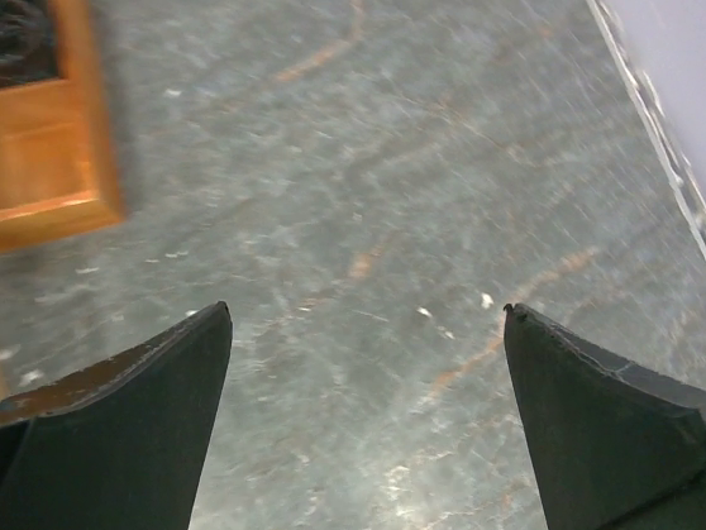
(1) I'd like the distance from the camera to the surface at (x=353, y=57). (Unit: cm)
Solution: Approx. 40.4 centimetres.
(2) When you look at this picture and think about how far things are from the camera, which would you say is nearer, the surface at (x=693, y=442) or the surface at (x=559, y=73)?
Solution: The surface at (x=693, y=442).
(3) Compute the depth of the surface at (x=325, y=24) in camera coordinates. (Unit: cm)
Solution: Approx. 41.0 centimetres.
